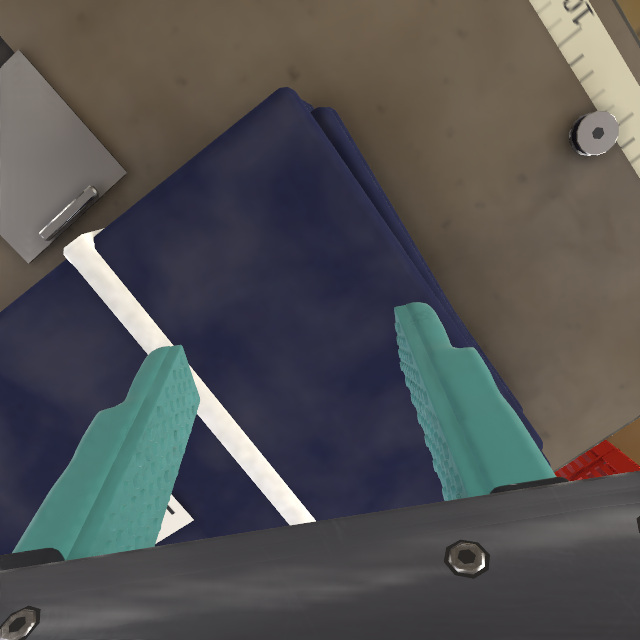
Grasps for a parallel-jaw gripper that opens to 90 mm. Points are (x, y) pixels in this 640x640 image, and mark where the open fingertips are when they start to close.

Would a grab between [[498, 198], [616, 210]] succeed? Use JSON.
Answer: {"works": false, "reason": "misses"}

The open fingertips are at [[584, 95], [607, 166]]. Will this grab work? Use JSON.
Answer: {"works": true}

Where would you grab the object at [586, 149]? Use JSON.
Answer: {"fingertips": [[589, 178], [590, 88]]}

